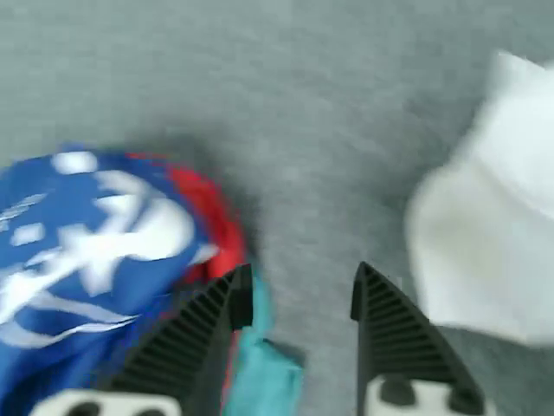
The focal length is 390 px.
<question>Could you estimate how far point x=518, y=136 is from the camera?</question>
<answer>258 mm</answer>
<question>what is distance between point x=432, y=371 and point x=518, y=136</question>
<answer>232 mm</answer>
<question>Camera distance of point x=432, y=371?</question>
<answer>82 mm</answer>
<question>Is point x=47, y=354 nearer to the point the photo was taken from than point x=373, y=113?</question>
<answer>yes</answer>
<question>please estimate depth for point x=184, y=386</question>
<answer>82 mm</answer>
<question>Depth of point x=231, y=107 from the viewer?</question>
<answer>310 mm</answer>
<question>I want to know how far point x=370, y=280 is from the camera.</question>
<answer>119 mm</answer>
